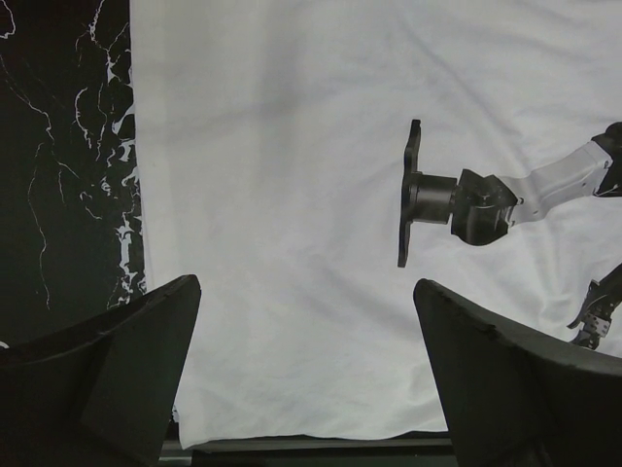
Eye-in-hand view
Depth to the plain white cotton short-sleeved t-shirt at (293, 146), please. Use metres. About 0.280 meters.
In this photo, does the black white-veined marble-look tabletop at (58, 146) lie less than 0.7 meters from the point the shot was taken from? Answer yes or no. Yes.
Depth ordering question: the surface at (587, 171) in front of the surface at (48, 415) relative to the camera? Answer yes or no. No.
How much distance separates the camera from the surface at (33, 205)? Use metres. About 0.276 meters.
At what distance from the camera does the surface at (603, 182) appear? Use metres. About 0.314 meters.
